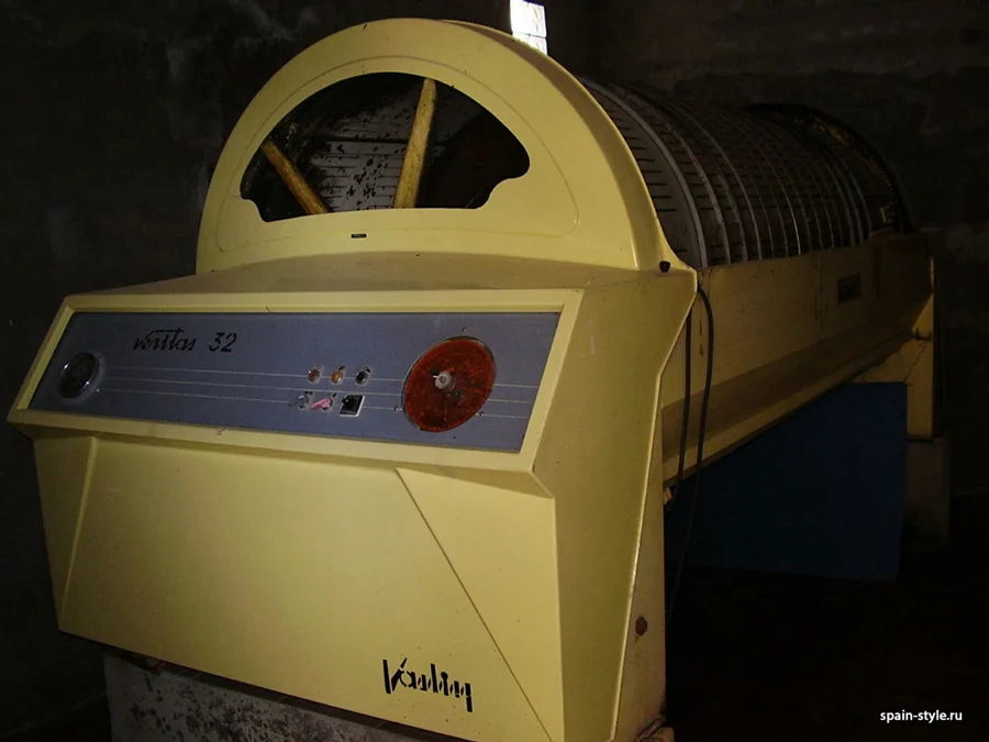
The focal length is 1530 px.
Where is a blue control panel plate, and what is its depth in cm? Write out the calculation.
Location: (290, 374)
Opposite edges: (48, 369), (541, 374)
Size in pixels = √((541 − 48)² + (374 − 369)²) = 493 px
Physical size ≈ 117.1 cm
Depth = focal length × physical size / size in pixels = 1530 × 117.1 / 493 = 363.4 cm
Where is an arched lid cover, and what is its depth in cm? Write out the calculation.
Location: (513, 217)
Opposite edges: (223, 151), (635, 167)
Size in pixels = √((635 − 223)² + (167 − 151)²) = 412 px
Physical size ≈ 106.5 cm
Depth = focal length × physical size / size in pixels = 1530 × 106.5 / 412 = 395.5 cm
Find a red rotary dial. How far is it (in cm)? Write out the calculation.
Location: (448, 384)
Opposite edges: (412, 423), (485, 345)
Size in pixels = √((485 − 412)² + (423 − 345)²) = 107 px
Physical size ≈ 23.6 cm
Depth = focal length × physical size / size in pixels = 1530 × 23.6 / 107 = 337.5 cm
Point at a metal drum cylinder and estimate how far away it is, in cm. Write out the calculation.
Location: (665, 140)
Opposite edges: (275, 134), (901, 195)
Size in pixels = √((901 − 275)² + (195 − 134)²) = 629 px
Physical size ≈ 189.2 cm
Depth = focal length × physical size / size in pixels = 1530 × 189.2 / 629 = 460.2 cm
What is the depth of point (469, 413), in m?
3.343
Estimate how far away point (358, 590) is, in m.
3.505
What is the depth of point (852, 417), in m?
6.152
